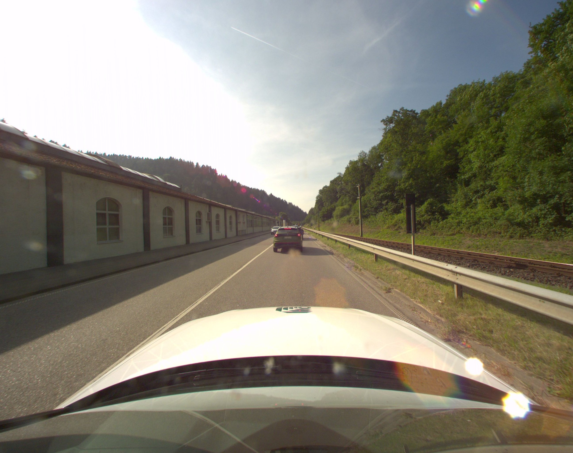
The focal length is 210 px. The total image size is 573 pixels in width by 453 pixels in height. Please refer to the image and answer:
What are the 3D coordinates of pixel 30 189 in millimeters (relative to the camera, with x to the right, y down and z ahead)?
(-9121, -1239, 7527)

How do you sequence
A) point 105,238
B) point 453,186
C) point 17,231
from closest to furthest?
1. point 17,231
2. point 105,238
3. point 453,186

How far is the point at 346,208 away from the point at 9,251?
239 feet

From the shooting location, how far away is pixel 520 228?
15303 mm

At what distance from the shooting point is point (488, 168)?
88.0ft

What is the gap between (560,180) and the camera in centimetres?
1235

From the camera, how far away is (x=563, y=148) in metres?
12.3

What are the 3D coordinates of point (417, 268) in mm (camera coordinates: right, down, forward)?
(2849, 961, 4830)

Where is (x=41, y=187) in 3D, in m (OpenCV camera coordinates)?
(-9.10, -1.37, 7.83)

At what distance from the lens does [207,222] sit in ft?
73.3

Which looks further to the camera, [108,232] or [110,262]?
[108,232]

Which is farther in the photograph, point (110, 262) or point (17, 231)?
point (110, 262)

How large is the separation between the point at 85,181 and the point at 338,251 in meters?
12.4

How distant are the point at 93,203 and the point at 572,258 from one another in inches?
904

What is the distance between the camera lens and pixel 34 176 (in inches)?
300

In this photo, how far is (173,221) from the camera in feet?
53.6

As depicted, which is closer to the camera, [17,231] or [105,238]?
[17,231]

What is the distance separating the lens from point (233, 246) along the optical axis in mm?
16848

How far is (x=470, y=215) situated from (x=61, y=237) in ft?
104

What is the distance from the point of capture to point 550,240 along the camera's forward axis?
13.3 meters

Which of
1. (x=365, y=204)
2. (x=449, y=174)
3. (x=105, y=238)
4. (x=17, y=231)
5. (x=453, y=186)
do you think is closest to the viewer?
(x=17, y=231)

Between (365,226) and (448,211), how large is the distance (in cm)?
2081

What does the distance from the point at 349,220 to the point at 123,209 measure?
173 feet
